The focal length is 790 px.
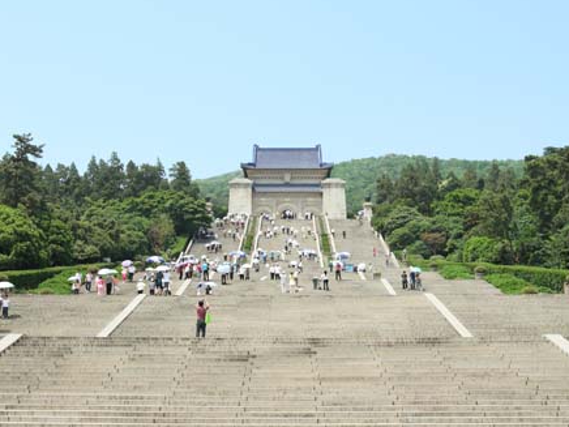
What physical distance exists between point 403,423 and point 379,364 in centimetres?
299

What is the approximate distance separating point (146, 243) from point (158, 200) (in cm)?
1092

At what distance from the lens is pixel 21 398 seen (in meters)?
12.4

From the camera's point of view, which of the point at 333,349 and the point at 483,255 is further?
the point at 483,255

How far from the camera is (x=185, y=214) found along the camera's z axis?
64.0 metres

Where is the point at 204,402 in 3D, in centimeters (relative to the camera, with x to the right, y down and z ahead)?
(-126, 297, 1235)

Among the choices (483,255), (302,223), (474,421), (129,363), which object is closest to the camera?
(474,421)

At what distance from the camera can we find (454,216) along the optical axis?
61.7m

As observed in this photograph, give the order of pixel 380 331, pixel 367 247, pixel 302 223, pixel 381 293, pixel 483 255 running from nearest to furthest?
pixel 380 331, pixel 381 293, pixel 483 255, pixel 367 247, pixel 302 223

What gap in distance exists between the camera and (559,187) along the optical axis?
1770 inches

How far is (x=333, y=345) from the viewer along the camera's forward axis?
16101mm

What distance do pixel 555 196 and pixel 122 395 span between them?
127ft

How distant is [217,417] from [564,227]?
34.8 m

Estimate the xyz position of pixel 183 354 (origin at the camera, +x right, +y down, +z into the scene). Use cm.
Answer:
(-192, 268, 1499)

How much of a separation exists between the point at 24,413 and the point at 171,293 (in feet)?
59.8

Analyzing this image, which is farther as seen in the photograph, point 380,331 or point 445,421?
point 380,331

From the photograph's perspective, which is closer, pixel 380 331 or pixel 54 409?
pixel 54 409

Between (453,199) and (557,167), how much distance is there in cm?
2623

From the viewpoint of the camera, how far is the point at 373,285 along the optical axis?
32249 millimetres

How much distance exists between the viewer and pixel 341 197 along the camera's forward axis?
7798cm

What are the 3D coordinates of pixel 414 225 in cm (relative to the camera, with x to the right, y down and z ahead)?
(935, 88, 5747)

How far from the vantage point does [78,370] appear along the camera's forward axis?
554 inches

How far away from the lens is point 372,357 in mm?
15035
